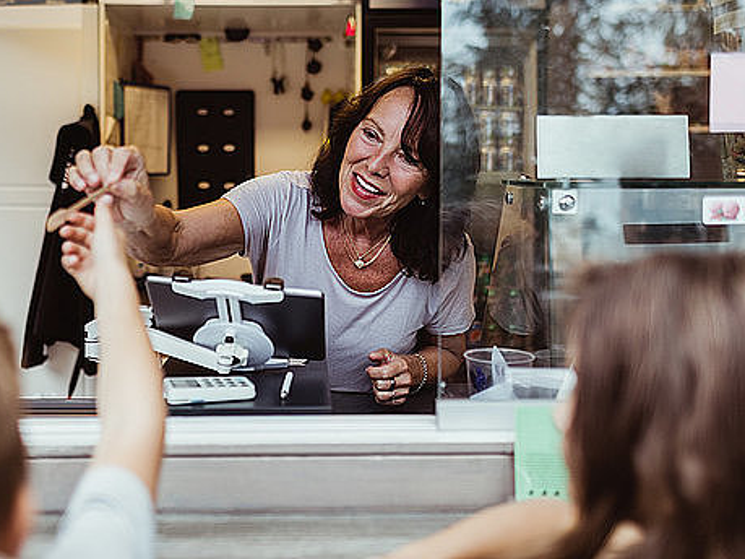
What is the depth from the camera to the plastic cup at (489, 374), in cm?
132.7
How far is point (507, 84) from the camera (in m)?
1.32
